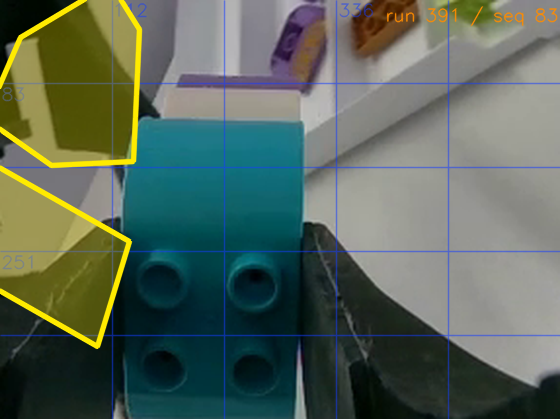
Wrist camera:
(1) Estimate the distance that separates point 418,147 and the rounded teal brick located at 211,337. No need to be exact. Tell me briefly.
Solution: Somewhere around 330 millimeters.
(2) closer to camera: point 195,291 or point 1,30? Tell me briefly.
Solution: Point 195,291 is closer.
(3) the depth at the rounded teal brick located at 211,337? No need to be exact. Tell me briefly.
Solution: Estimated at 137 millimeters.
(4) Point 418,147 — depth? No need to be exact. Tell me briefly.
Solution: I'd say 449 millimeters.
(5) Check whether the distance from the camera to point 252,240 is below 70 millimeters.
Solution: no
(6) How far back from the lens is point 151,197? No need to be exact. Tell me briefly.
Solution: Its depth is about 135 millimeters.
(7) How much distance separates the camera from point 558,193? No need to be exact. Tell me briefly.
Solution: It's 364 millimeters away.
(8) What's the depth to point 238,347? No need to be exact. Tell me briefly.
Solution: The depth is 137 millimeters.
